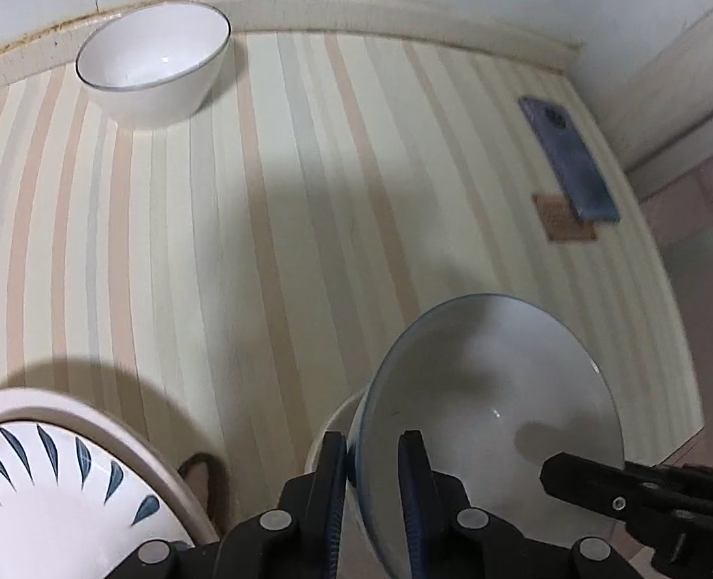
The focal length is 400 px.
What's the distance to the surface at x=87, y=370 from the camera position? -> 19 cm.
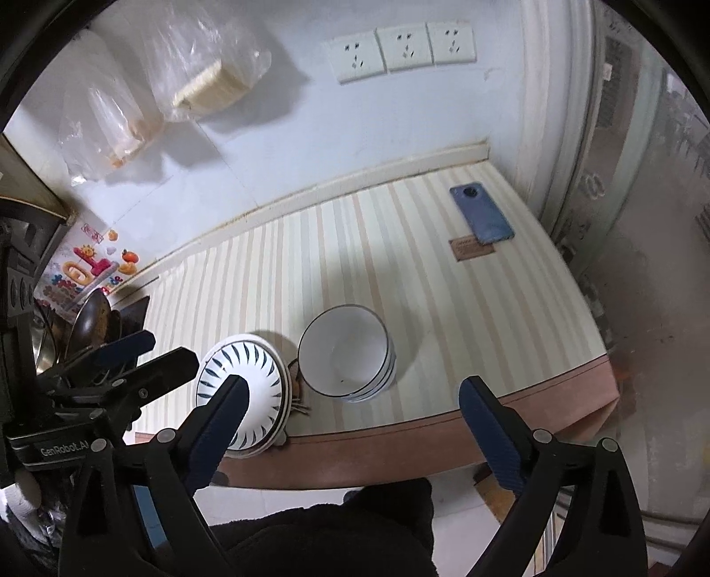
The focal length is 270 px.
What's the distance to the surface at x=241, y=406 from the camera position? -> 10 cm.
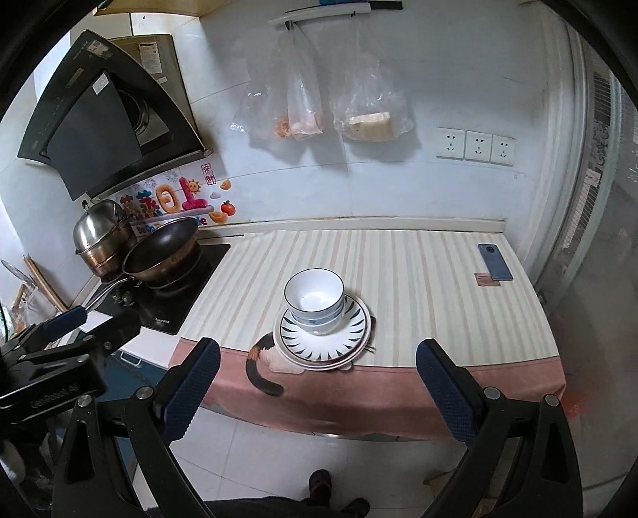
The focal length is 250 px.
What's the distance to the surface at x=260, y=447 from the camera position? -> 96 cm.
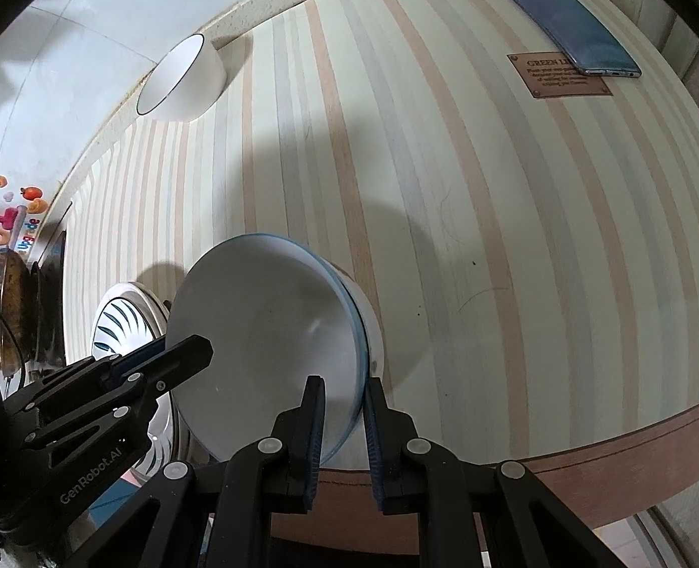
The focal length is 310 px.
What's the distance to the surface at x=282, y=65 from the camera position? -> 25 cm.
